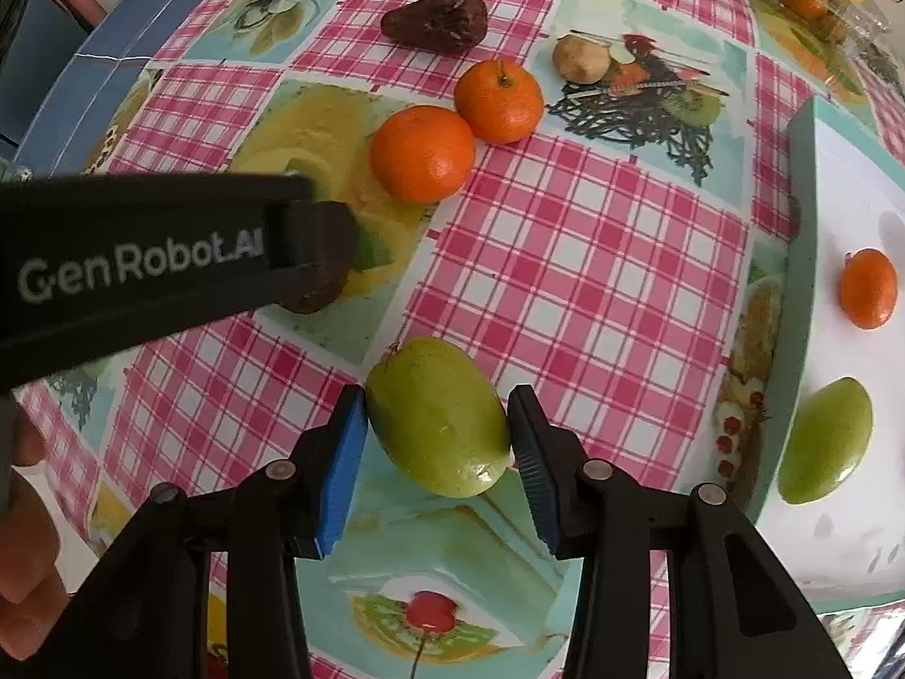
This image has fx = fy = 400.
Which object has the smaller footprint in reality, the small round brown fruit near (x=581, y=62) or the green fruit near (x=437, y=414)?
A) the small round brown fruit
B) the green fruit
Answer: A) the small round brown fruit
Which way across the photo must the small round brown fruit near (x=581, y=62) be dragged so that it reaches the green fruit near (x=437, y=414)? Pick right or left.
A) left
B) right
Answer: A) left
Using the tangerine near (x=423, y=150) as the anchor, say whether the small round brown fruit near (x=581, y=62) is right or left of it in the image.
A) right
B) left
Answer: A) right
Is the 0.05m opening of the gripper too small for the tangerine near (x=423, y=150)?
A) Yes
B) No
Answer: B) No
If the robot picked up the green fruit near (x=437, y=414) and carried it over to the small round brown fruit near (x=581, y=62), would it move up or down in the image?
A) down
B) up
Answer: B) up
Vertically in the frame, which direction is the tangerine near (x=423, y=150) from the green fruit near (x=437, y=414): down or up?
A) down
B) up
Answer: B) up
